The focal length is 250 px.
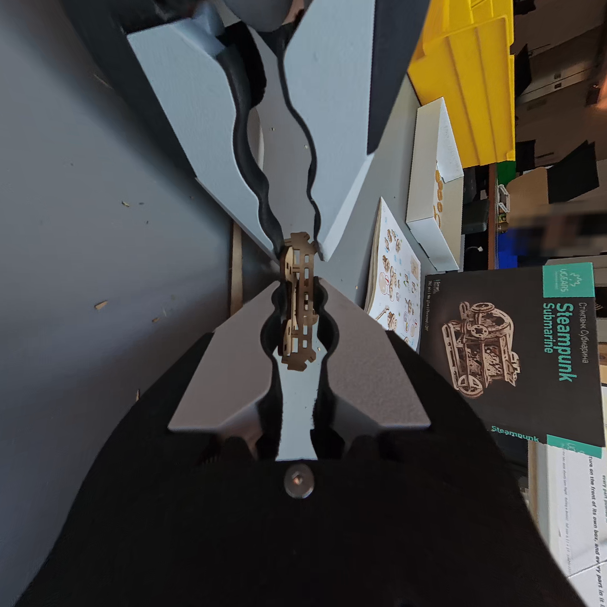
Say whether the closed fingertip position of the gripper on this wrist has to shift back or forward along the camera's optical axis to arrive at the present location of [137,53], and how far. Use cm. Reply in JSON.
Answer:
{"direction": "back", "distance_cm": 8.1}

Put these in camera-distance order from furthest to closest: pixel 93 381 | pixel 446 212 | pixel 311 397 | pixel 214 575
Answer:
pixel 446 212, pixel 311 397, pixel 93 381, pixel 214 575

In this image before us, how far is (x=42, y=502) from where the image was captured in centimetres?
7.9

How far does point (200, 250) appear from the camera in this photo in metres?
0.119

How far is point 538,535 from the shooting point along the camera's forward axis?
0.047m

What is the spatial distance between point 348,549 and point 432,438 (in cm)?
3.2

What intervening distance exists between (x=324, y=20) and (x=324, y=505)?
0.364 feet

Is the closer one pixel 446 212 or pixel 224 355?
pixel 224 355

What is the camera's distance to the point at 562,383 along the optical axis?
265mm

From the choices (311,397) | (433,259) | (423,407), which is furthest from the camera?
(433,259)

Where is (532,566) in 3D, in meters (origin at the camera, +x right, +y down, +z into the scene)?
(0.038, 0.044, 0.043)

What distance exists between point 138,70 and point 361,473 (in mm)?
122

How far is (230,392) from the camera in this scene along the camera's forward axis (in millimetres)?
72

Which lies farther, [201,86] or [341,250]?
[341,250]

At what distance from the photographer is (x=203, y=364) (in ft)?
0.267

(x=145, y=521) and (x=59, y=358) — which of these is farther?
(x=59, y=358)

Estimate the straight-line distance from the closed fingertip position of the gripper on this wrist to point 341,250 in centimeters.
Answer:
7.4

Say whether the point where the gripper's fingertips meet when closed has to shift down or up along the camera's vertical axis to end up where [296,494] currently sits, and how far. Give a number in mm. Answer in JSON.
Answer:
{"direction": "down", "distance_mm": 55}

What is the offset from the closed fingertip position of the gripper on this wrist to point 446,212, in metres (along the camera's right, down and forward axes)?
(0.260, -0.151, 0.306)

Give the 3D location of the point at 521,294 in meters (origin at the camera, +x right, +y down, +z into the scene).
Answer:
(0.263, -0.010, 0.307)

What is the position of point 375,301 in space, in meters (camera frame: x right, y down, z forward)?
(0.065, -0.002, 0.232)

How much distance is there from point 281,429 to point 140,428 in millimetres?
110

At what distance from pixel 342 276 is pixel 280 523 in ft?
0.597

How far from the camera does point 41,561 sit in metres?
0.079

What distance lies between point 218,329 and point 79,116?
0.283 feet

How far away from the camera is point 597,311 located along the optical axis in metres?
3.321

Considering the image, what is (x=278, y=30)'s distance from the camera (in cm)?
10.3
